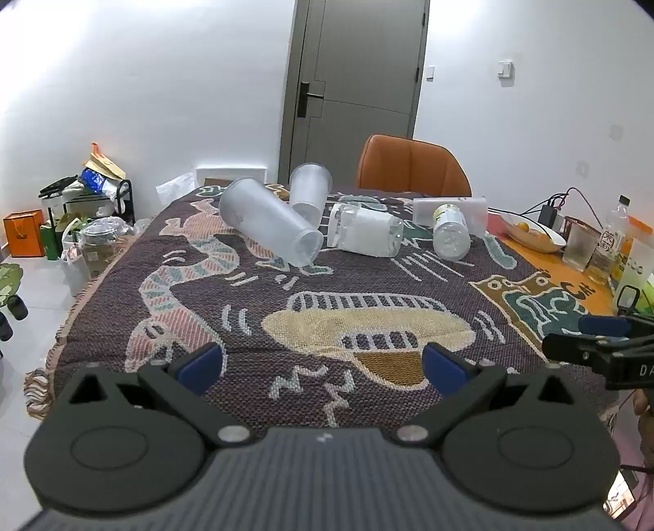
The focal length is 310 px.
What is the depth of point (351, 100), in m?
1.702
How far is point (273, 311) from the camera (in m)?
0.300
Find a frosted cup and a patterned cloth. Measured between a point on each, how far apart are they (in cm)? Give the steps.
Frosted cup: pixel (250, 209), depth ≈ 39.2 cm
Patterned cloth: pixel (323, 343), depth ≈ 27.1 cm
Difference in the image plane ≈ 17.8 cm
Depth difference = 39.2 - 27.1 = 12.1 cm
Straight-line distance = √(difference in the image plane² + depth difference²) = √(17.8² + 12.1²) = 21.5 cm
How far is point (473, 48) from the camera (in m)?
1.129
